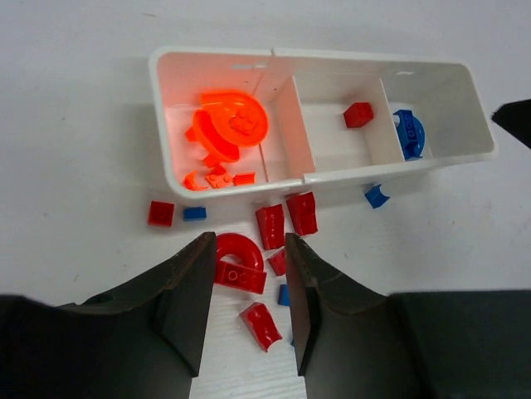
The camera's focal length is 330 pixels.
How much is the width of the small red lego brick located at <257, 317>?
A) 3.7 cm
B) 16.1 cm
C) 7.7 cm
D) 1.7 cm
D
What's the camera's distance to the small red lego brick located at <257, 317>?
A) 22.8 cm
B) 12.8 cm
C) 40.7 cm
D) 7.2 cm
A
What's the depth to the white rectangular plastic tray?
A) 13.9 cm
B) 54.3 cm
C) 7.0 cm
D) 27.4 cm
D
